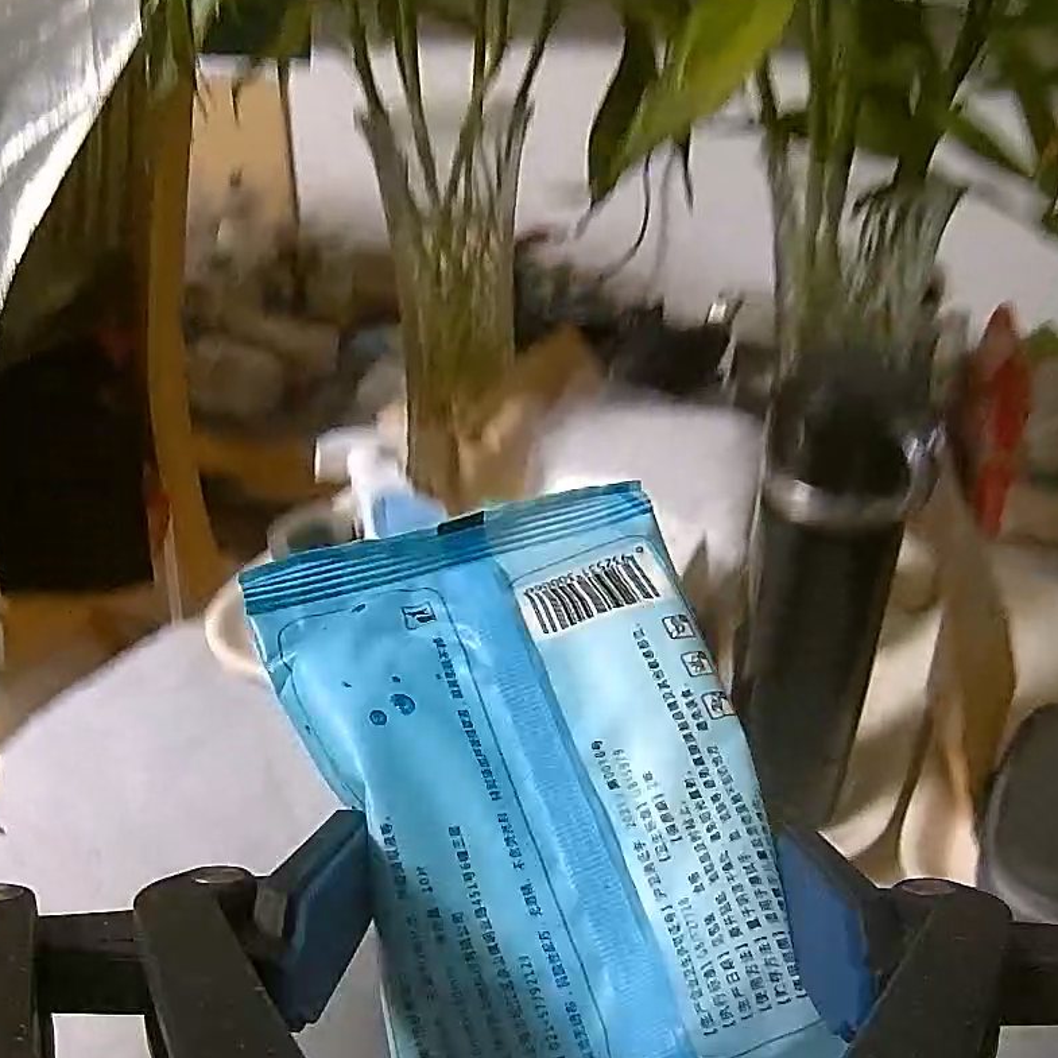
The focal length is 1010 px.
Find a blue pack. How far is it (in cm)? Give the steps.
Position in the image: (503, 683)
Endpoints: (374, 895), (753, 775)
Apparent size = √((753 - 374)² + (895 - 775)²) = 398 px
True size ≈ 5.1 cm
Depth = focal length × true size / apparent size = 1010 × 5.1 / 398 = 12.9 cm
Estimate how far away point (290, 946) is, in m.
0.091
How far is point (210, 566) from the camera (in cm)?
94.0
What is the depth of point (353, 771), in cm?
12.4
